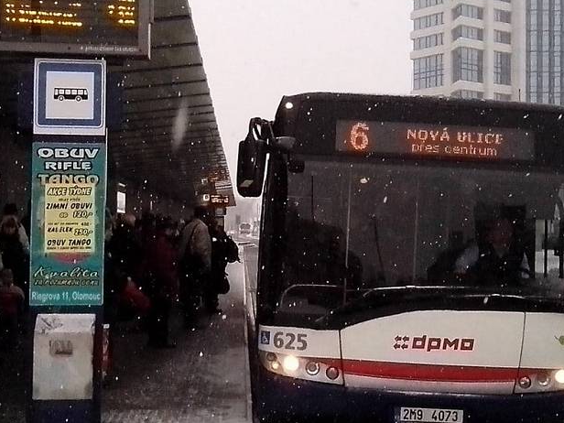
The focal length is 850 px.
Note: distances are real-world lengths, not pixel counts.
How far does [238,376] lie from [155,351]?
79.8 inches

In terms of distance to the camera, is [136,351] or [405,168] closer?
[405,168]

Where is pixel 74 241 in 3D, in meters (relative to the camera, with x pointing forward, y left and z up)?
(5.84, 1.42, -0.20)

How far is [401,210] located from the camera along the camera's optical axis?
6444mm

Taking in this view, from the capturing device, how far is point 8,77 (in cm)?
1265

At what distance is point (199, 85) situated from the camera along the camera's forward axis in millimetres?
14379

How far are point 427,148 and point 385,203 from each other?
1.83 feet

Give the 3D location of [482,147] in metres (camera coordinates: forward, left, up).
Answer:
(6.59, -1.56, 0.50)

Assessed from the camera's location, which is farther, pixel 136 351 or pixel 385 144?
pixel 136 351

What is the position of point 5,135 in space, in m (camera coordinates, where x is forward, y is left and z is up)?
(17.91, 5.80, 1.60)

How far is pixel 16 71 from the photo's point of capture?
1222 centimetres

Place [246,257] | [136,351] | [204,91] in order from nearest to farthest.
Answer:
[136,351] → [204,91] → [246,257]

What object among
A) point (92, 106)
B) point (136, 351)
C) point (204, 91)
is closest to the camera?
point (92, 106)

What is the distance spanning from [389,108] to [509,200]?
3.87 feet

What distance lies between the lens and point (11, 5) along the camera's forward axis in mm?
5916

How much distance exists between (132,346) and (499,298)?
6210 millimetres

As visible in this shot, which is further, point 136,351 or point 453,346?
point 136,351

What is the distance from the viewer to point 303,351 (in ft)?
20.8

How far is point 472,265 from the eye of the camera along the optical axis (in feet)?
21.0

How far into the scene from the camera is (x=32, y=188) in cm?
581

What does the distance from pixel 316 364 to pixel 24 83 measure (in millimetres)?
2891

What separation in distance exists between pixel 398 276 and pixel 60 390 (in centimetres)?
255

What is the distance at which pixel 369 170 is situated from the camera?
21.3ft
